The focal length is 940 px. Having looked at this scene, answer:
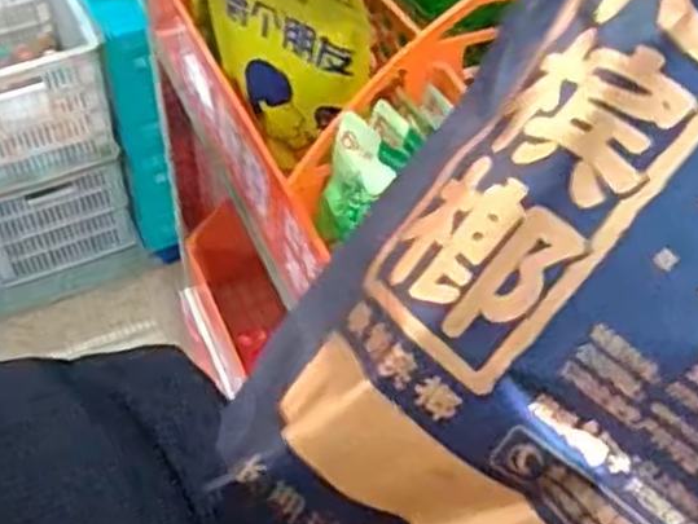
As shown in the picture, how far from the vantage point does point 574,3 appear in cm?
17.9

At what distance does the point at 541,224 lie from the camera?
162 mm

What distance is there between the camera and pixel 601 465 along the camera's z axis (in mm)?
155

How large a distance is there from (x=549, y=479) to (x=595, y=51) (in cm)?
7.5

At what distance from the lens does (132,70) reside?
1.596 metres

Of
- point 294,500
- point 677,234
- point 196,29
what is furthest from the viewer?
point 196,29

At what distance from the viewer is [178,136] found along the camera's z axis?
130.8 centimetres

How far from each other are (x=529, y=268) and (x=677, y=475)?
40mm

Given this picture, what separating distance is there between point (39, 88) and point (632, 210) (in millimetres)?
1624

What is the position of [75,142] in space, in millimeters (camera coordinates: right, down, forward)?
(-516, -225, 1746)

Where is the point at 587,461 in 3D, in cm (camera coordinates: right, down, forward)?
(3.9, 3.2, 15.6)

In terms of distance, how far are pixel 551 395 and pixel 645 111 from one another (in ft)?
0.163

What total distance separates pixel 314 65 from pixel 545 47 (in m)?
0.400

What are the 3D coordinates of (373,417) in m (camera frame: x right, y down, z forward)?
(0.004, 0.028, 0.171)

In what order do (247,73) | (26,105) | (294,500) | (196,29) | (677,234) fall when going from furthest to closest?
(26,105), (196,29), (247,73), (294,500), (677,234)

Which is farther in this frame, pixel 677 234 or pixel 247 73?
pixel 247 73

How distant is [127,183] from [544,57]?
172.8cm

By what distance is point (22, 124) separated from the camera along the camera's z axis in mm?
1682

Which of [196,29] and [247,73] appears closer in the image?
[247,73]

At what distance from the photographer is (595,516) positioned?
155 mm

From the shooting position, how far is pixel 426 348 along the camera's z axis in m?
0.165

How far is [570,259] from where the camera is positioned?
0.521ft

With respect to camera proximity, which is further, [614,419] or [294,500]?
[294,500]
